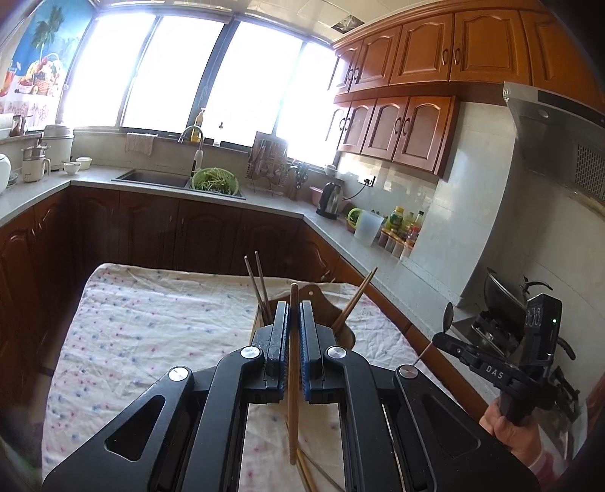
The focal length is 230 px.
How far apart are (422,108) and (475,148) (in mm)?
380

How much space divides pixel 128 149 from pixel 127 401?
1.681m

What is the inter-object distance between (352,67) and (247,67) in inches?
33.19

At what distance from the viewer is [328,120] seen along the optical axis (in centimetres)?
175.0

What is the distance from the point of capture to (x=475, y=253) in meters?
0.702

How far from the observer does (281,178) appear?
1625 mm

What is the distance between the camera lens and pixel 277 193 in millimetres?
1682

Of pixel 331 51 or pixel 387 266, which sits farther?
pixel 331 51

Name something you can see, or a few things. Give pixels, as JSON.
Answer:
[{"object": "wooden chopstick", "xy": [293, 379]}]

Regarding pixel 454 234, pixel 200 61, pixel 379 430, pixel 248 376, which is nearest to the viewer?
pixel 379 430

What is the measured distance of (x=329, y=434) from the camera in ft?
0.917

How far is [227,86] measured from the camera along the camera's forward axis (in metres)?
1.499

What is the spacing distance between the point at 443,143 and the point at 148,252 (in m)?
1.608

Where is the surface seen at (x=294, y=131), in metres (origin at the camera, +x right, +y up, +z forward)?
(0.029, 1.004, 1.840)

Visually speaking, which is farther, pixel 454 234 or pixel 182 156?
pixel 182 156

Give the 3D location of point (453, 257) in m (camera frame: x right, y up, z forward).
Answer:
(0.674, -0.036, 0.799)

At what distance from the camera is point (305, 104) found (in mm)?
1764

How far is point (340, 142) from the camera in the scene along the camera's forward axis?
1566 mm
